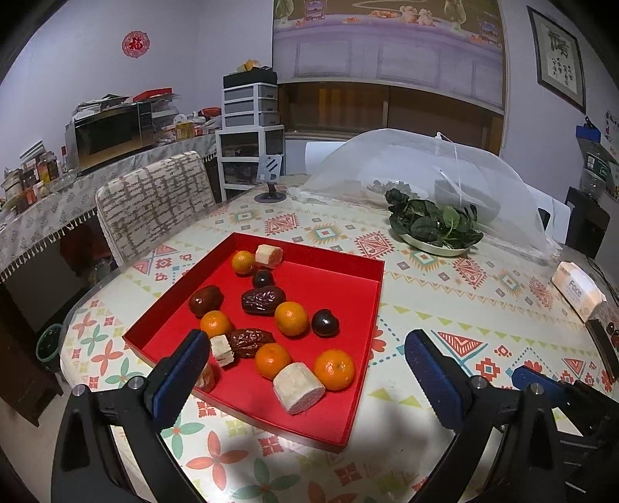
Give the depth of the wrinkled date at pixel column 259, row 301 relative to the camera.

approximately 10.1 inches

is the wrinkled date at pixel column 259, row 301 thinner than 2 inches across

yes

